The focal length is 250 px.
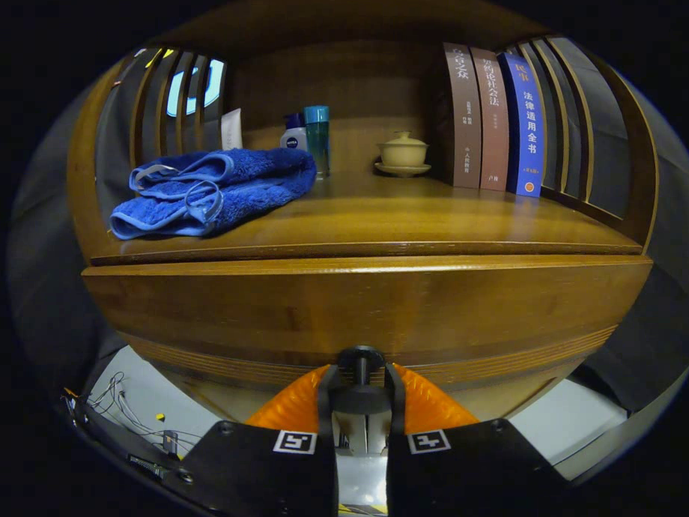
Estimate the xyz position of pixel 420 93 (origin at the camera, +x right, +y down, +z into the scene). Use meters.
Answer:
(0.128, -0.351, 0.332)

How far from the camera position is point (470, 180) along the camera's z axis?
0.263 metres

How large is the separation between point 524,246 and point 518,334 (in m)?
0.061

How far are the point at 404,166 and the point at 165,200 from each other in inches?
11.93

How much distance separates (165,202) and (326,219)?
13.8cm

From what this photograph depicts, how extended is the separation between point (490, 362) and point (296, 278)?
13.0cm

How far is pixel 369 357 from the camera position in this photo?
0.120m

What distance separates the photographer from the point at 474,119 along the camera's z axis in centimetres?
22.1

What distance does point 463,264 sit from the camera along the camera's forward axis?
9.9 centimetres

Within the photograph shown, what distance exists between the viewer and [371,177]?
350 millimetres

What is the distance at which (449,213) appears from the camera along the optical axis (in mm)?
155

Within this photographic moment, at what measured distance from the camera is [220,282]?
11.0 cm

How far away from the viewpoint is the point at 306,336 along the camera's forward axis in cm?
12.1

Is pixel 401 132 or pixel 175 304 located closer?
pixel 175 304

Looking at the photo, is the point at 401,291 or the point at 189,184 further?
the point at 189,184

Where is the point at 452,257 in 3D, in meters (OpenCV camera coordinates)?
(0.050, -0.001, 0.106)

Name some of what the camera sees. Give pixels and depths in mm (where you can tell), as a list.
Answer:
- smaller blue-capped bottle (293, 133): 348 mm
- dark drawer knob (361, 360): 118 mm
- countertop (403, 217): 149 mm
- pale tube (231, 128): 322 mm
- crumpled blue towel (212, 191)
- saucer (403, 172): 331 mm

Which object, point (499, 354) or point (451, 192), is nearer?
point (499, 354)
